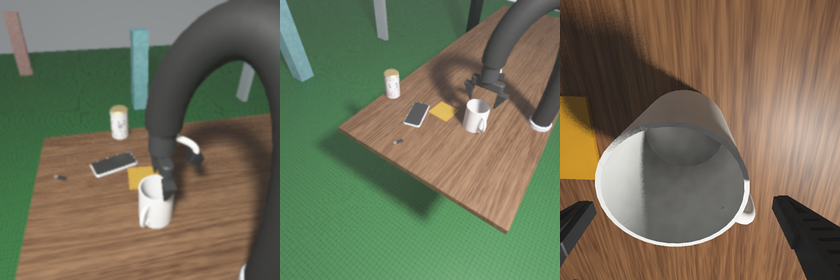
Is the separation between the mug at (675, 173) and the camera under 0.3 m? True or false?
true
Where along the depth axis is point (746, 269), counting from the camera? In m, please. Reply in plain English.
0.300 m or so.
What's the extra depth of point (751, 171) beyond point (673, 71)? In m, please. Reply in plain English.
Depth difference is 0.046 m.
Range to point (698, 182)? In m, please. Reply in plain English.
0.186 m.
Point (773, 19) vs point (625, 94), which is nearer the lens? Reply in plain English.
Point (773, 19) is closer.
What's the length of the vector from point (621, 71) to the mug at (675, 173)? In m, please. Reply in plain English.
Estimated: 0.115 m.
